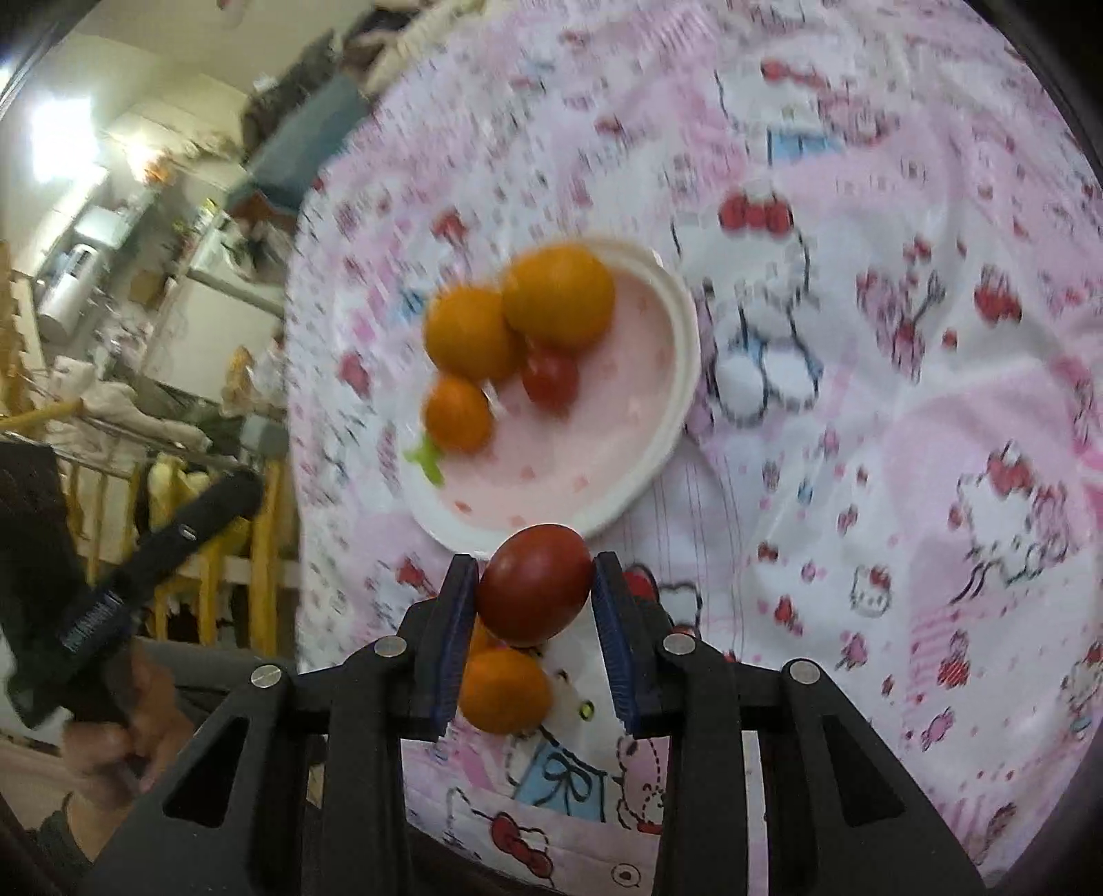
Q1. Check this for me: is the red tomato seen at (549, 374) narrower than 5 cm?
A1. Yes.

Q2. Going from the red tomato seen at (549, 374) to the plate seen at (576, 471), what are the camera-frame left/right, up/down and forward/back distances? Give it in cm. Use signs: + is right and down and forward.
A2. [+1.4, +5.0, +0.0]

